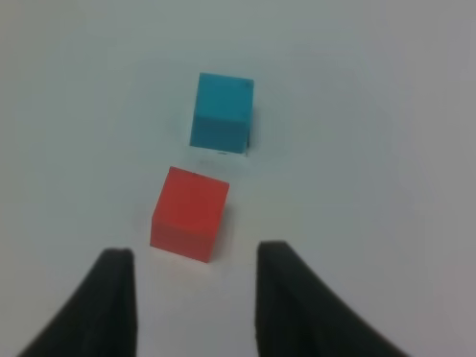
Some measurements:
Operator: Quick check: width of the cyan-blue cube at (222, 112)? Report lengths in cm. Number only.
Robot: 4.2
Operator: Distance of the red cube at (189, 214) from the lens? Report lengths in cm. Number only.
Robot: 36.3
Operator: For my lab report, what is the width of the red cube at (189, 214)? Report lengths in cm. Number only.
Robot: 4.2
